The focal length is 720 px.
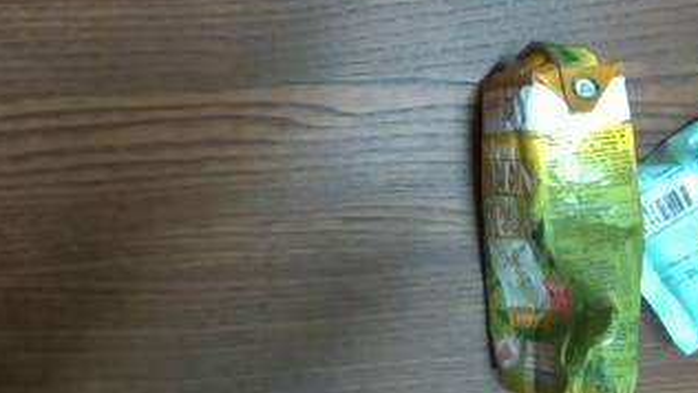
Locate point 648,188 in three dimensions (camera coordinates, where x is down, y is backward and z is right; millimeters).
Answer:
(-3, -283, 122)

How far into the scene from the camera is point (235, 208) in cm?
29.9

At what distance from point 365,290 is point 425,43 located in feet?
0.347

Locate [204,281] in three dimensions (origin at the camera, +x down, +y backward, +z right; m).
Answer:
(0.035, -0.301, -0.059)

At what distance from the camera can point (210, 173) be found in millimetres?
298

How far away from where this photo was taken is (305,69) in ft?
0.970

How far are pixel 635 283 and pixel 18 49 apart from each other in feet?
0.822

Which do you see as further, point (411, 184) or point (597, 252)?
point (411, 184)

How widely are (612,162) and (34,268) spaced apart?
0.751 feet

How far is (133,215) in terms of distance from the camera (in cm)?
29.8

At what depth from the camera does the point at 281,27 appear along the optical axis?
11.58 inches

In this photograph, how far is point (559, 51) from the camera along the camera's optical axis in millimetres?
263

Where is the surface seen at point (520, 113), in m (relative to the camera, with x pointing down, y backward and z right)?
(-0.029, -0.254, 0.061)

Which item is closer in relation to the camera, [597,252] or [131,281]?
[597,252]

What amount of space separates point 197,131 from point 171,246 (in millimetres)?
48

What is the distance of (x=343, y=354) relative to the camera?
12.04 inches

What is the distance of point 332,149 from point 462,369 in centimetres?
11.1

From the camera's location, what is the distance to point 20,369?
0.990 ft

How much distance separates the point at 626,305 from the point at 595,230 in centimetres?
3.0

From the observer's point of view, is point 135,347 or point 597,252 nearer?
point 597,252

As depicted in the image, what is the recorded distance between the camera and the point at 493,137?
10.88 inches
